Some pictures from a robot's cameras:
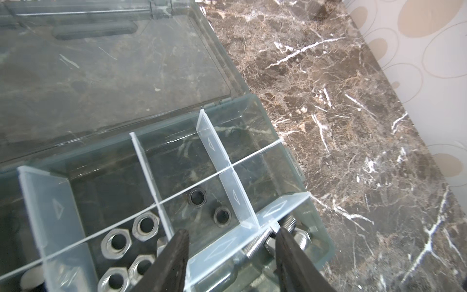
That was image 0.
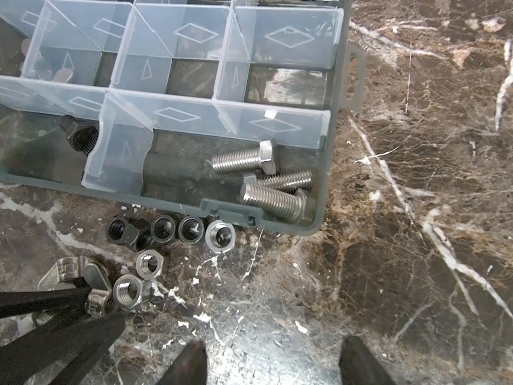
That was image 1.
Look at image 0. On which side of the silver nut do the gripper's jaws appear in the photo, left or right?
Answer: right
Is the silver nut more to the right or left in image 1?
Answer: left
